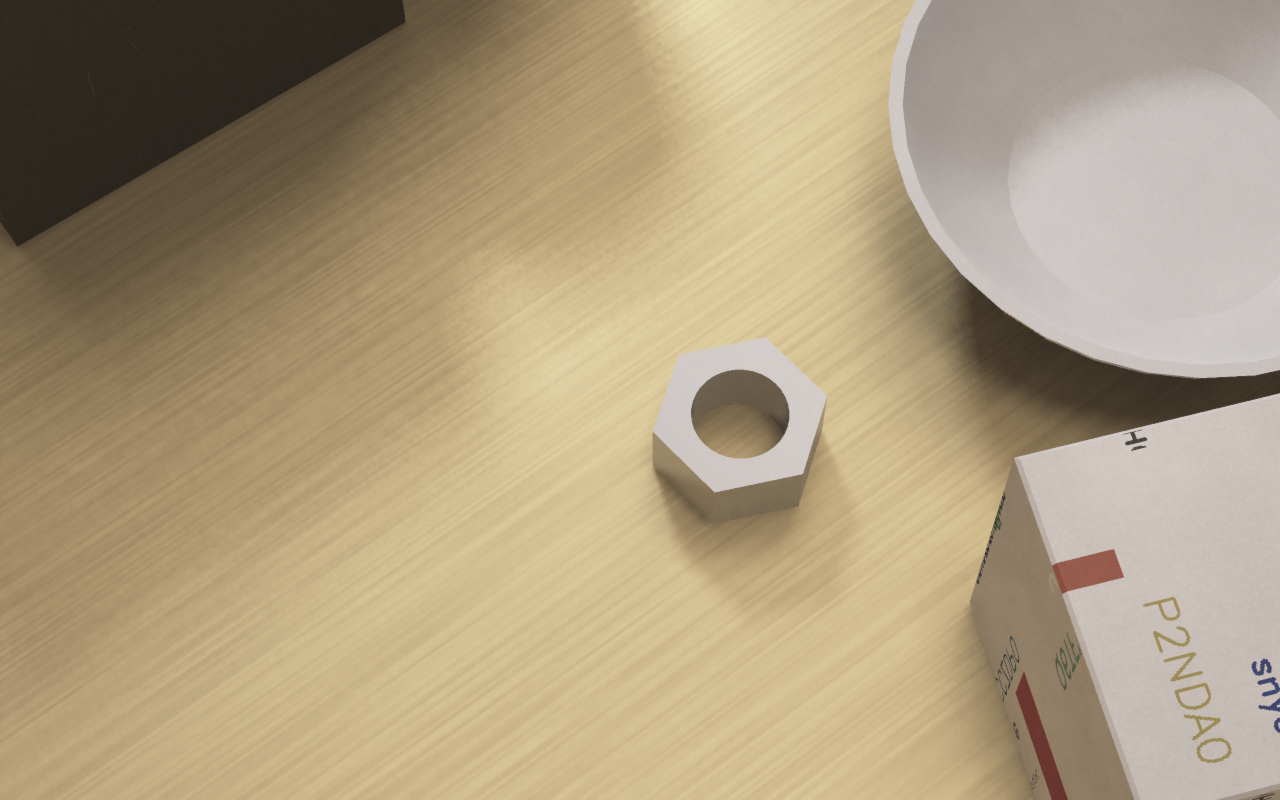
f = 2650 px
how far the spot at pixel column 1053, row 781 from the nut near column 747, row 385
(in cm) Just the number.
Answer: 10.7
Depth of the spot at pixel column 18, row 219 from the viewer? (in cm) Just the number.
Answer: 57.3
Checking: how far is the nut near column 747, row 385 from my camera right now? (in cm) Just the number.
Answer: 55.7
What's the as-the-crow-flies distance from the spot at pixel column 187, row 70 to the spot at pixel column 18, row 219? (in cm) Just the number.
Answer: 4.9
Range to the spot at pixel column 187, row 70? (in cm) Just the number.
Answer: 56.8
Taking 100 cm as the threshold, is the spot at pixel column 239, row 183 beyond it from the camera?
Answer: No.
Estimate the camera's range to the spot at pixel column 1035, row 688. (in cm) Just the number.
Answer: 50.5
